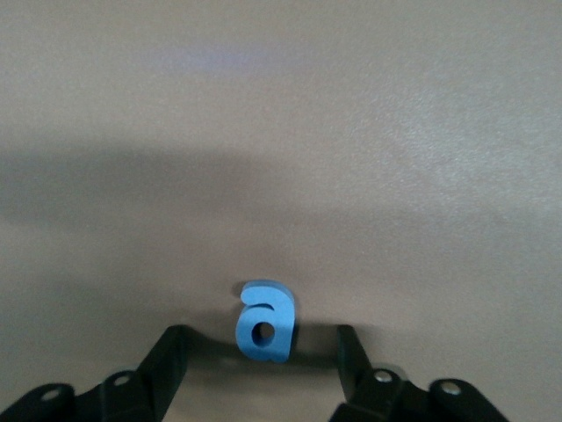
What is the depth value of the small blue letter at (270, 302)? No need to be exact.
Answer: I'd say 6 in.
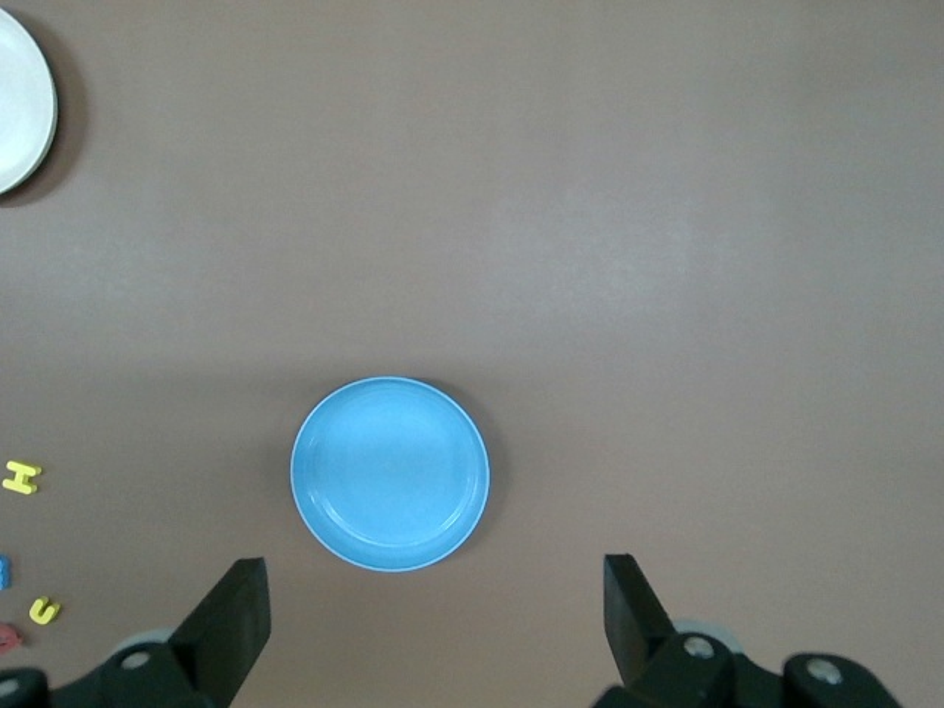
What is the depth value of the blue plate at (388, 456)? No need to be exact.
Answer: I'd say 23 in.
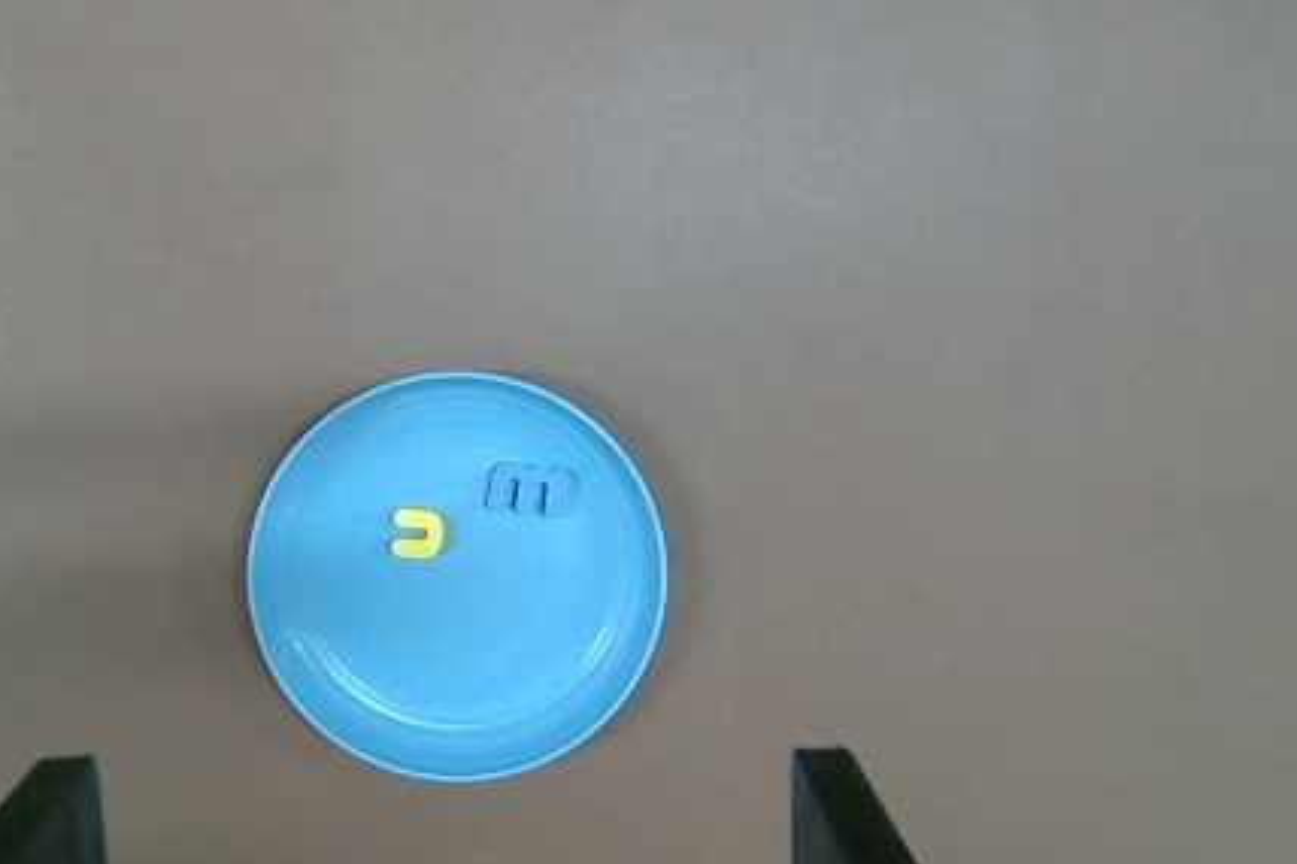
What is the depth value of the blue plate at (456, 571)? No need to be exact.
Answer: I'd say 23 in.
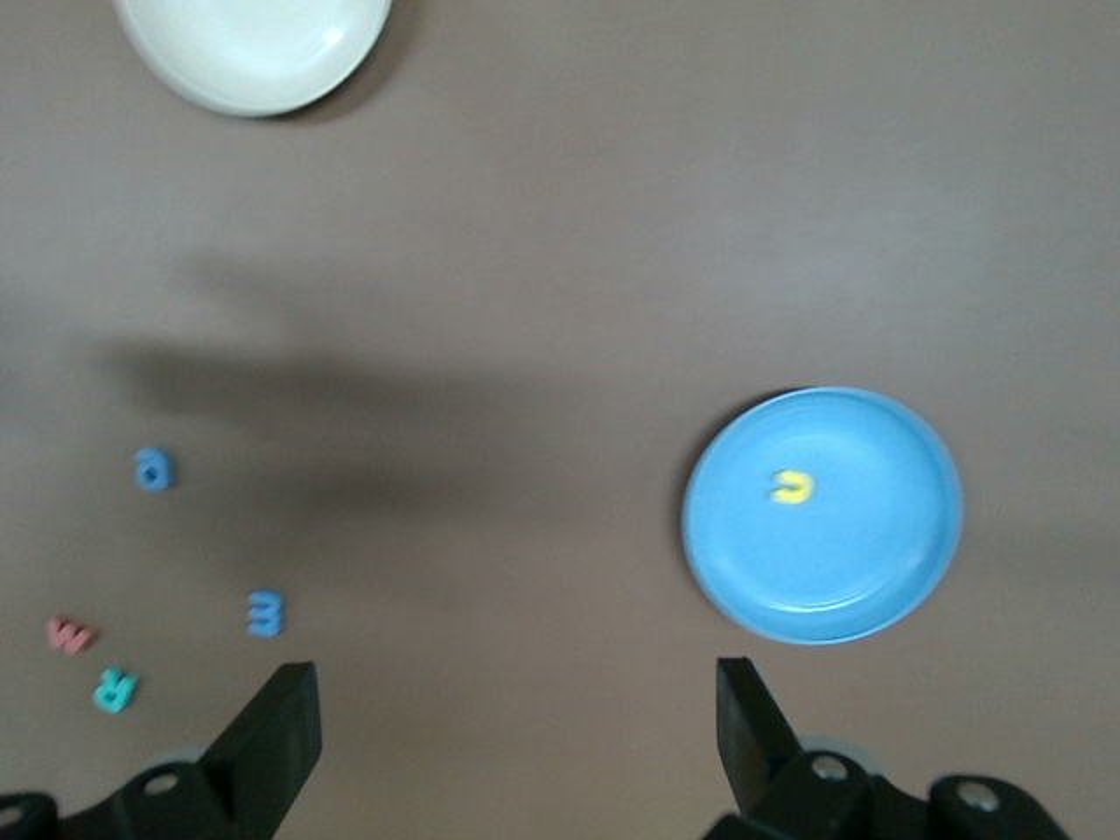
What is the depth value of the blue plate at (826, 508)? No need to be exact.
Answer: I'd say 20 in.
